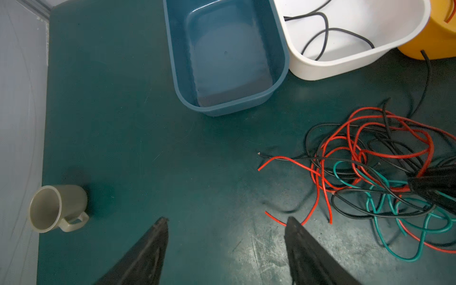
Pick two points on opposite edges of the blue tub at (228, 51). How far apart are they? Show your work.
Real size ≈ 16.7 cm
Edge pixels: (170, 60), (286, 46)
Size in the image = √((286 - 170)² + (60 - 46)²) = 117 px
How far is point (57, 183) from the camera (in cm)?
32.3
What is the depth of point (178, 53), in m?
0.265
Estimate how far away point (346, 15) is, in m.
0.268
